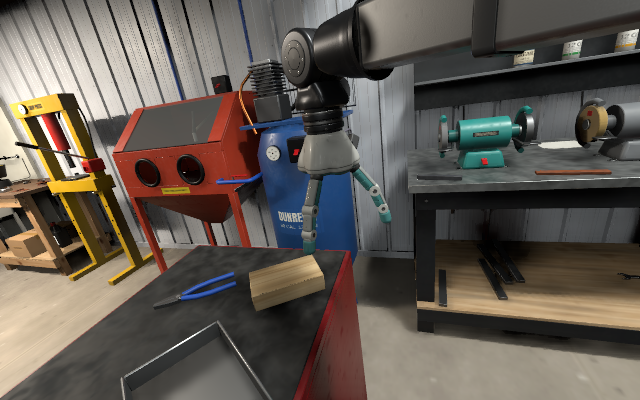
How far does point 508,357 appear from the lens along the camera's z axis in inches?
51.54

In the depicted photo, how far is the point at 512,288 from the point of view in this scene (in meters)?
1.43

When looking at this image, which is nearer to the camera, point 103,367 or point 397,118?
point 103,367

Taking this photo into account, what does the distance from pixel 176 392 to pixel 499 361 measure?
1498 mm

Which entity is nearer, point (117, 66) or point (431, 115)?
point (431, 115)

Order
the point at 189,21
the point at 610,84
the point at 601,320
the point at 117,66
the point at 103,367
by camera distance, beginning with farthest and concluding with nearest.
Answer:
the point at 117,66 → the point at 189,21 → the point at 610,84 → the point at 601,320 → the point at 103,367

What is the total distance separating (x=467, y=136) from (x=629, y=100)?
3.557 feet

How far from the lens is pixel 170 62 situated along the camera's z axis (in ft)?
6.67

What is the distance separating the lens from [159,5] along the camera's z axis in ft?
6.53

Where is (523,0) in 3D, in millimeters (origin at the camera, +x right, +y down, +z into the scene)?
(128, -125, 167)

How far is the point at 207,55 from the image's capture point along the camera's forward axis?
6.663 ft

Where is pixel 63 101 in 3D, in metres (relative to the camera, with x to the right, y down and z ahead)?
(-1.988, -0.763, 2.066)

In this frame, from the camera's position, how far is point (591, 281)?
1.40 metres

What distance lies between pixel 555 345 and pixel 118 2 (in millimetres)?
3634

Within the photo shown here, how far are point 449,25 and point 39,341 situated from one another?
2.88 meters

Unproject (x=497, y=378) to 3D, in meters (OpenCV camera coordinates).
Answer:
(0.816, 0.821, 1.226)

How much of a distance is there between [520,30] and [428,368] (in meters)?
1.53

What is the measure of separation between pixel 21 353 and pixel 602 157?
11.489 feet

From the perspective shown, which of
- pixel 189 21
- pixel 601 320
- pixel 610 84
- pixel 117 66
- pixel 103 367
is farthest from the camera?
pixel 117 66

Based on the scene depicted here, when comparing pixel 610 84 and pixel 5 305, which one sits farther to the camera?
pixel 5 305

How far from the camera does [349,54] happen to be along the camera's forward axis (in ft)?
0.92

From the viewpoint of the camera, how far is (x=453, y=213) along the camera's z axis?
1.94 meters

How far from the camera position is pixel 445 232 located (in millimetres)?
2024
